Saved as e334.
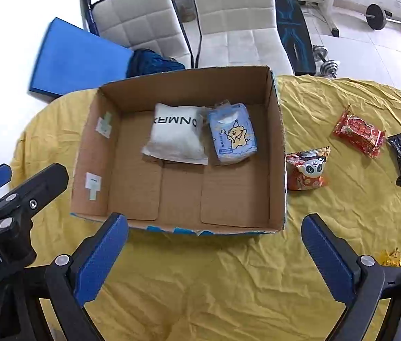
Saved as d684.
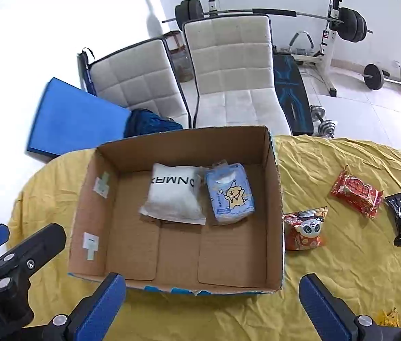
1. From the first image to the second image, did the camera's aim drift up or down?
Up
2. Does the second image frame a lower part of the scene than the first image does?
No
